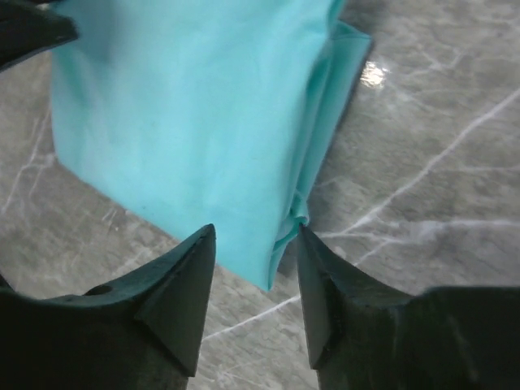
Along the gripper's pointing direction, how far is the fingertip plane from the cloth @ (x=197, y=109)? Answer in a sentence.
The remaining forward travel before the fingers are even with the cloth is 92 mm.
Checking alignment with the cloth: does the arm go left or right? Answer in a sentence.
To line up with the cloth, the gripper must shift left.
